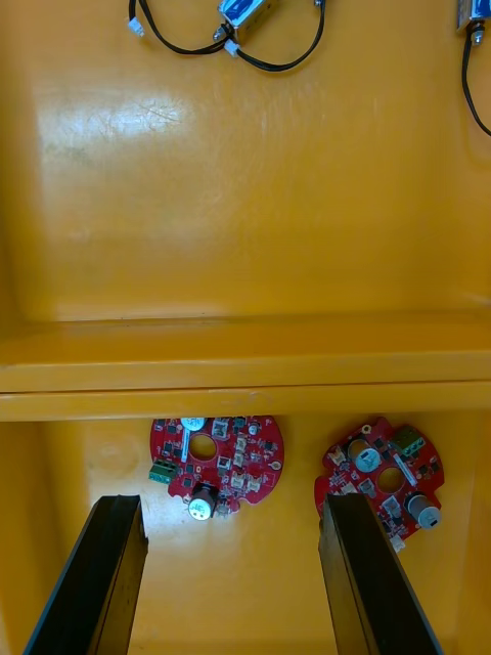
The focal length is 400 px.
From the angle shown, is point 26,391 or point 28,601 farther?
point 28,601

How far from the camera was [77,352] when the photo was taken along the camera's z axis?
211 mm

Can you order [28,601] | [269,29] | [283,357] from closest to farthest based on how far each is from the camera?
[283,357] < [269,29] < [28,601]

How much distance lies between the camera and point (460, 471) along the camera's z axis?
278 millimetres

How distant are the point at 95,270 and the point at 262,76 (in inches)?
5.86

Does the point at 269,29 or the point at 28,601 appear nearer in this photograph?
the point at 269,29

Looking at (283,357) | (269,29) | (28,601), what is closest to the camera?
(283,357)

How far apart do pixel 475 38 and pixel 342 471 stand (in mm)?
259

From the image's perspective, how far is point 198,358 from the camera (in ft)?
0.65

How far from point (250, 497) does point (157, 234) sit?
0.18 meters

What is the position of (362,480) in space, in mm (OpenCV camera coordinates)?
(85, 109, 268)

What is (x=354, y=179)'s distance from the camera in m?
0.23

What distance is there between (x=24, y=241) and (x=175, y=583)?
271 mm

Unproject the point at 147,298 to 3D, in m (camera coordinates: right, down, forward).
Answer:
(-0.055, -0.012, 0.253)

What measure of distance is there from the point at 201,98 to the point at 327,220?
0.10 m

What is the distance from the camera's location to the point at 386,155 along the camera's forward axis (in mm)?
230

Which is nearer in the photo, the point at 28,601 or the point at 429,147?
the point at 429,147

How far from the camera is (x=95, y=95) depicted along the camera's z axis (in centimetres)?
22.5

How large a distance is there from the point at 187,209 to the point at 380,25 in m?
0.14

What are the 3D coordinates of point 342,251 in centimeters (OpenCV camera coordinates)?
(6.4, -4.0, 24.3)

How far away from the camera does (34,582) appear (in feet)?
0.88

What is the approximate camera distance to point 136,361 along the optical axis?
0.644 ft

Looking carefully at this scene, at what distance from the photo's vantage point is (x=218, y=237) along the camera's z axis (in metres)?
0.24
